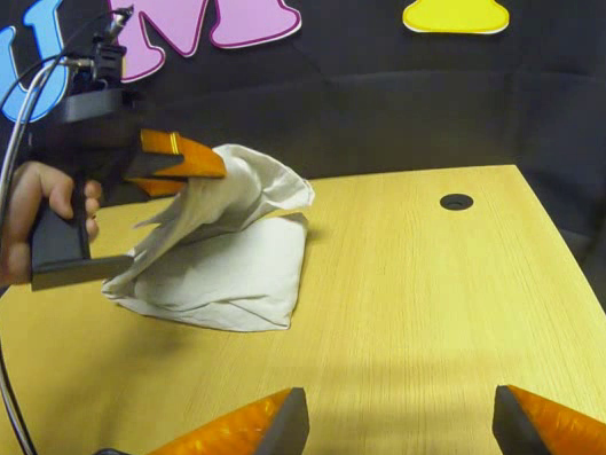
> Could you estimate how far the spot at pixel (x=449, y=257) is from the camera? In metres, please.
Maybe 0.453 metres.
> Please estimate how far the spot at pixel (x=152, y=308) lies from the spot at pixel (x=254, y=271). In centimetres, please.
Around 17.4 centimetres, point to point.
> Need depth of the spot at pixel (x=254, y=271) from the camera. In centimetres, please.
Depth: 46.2 centimetres.
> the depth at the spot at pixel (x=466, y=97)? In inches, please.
Looks like 21.5 inches.
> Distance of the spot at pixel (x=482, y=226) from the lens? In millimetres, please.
It's roughly 490 millimetres from the lens.
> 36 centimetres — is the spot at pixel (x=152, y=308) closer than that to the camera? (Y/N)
N
